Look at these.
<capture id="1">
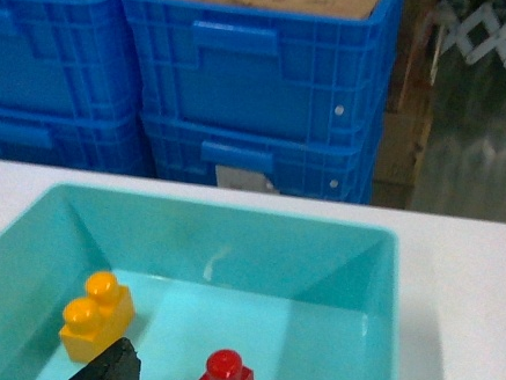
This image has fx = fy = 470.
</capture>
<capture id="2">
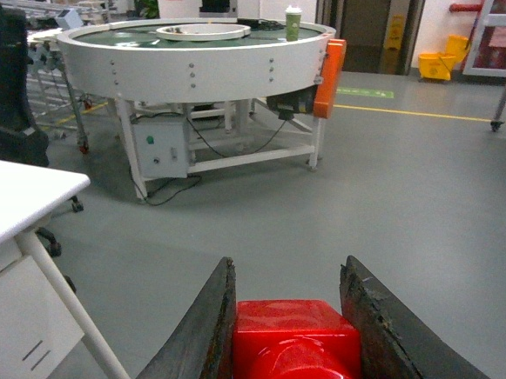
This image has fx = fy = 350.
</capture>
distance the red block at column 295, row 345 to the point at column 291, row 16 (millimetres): 2017
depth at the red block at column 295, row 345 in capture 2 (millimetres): 76
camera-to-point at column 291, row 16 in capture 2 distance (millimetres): 1851
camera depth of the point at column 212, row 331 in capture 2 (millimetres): 68
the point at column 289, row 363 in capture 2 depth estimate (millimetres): 70
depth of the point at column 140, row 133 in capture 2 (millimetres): 1790
